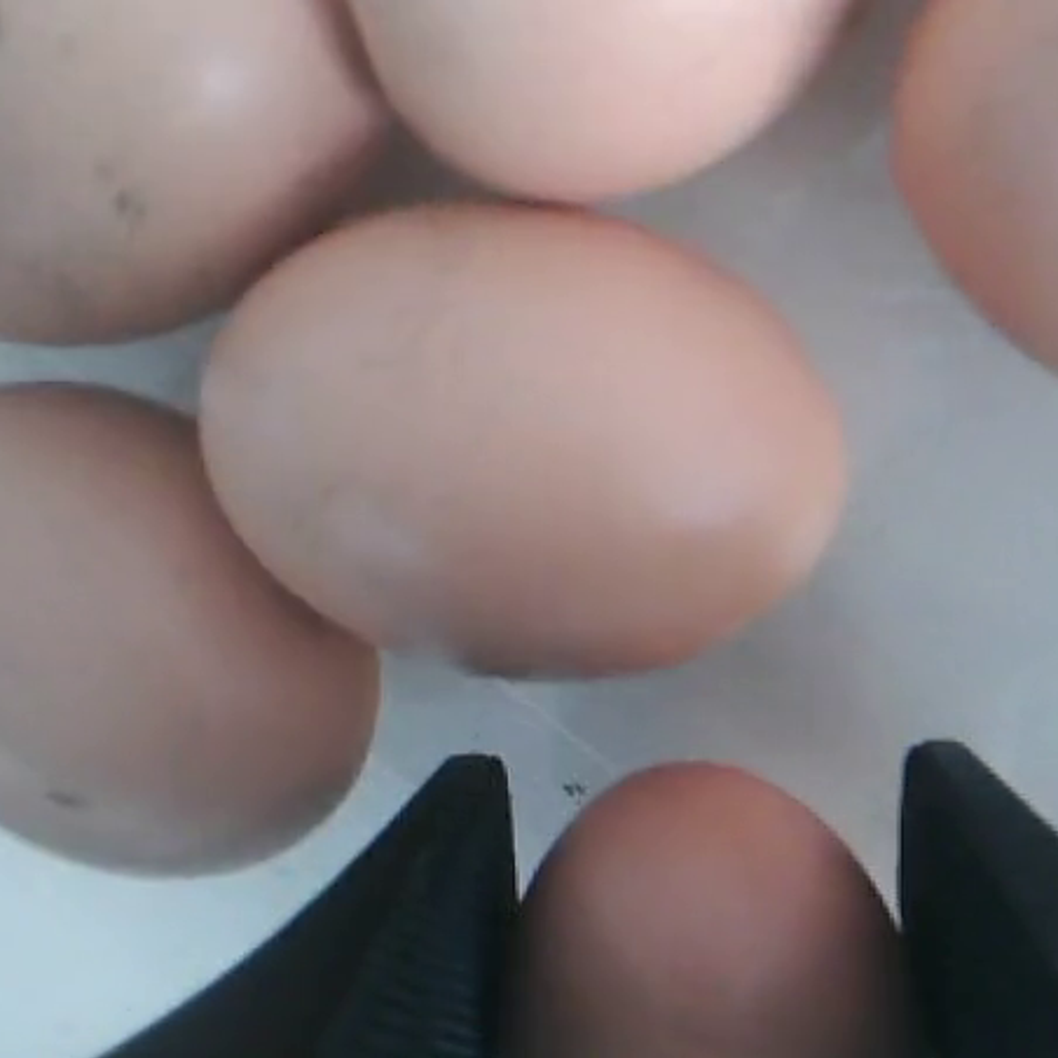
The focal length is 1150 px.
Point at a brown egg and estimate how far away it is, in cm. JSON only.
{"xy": [523, 443], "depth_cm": 9.0}
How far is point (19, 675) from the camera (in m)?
0.11
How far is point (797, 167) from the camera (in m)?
0.12
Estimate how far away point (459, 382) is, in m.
0.09
